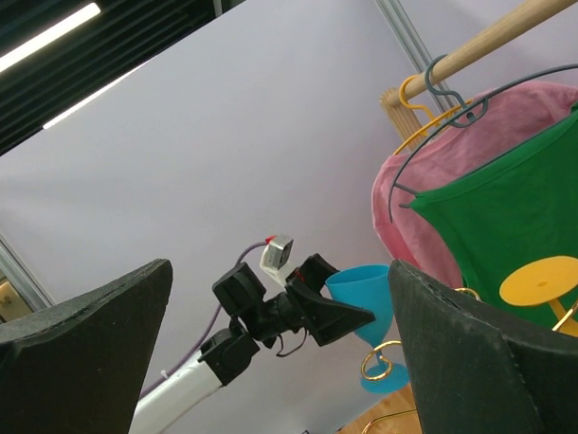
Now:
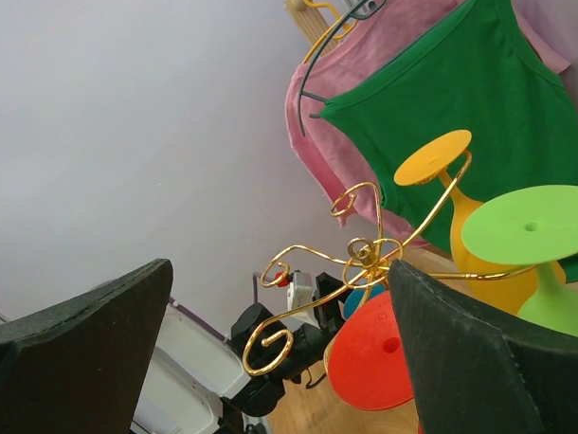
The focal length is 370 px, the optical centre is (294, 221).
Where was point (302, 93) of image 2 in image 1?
[395, 184]
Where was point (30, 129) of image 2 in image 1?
[144, 188]
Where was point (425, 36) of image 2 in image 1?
[521, 147]
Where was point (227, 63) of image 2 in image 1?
[319, 144]
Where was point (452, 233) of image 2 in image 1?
hidden
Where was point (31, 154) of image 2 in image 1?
[140, 210]
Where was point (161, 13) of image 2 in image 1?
[267, 98]
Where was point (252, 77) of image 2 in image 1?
[339, 157]
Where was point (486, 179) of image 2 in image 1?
hidden
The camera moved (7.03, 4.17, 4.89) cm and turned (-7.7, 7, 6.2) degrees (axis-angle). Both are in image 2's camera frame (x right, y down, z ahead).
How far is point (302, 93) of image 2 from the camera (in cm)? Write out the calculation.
Same point in image 1: (395, 184)
Lens distortion: small
Without the rotation = (395, 184) rotated by (7.7, -7, -6.2) degrees = (342, 126)
Parallax in x = 342 - 302 = 40 px
Pixels from centre = 342 - 294 = 48 px
Depth = (focal length * move right - pixels from centre * move ahead) / parallax = (370 * 7.03 - 48 * 4.89) / 40 = (2601.1 - 234.72) / 40 = 2366.38 / 40 = 59.2 cm
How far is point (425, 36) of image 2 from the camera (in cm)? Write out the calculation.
Same point in image 1: (521, 147)
Lens distortion: small
Without the rotation = (521, 147) rotated by (7.7, -7, -6.2) degrees = (459, 79)
Parallax in y = 79 - 36 = 43 px
Pixels from centre = 79 - 221 = -142 px
Depth = (focal length * move down - pixels from centre * move ahead) / parallax = (370 * 4.17 - (-142) * 4.89) / 43 = (1542.9 - (-694.38)) / 43 = 2237.28 / 43 = 52.0 cm
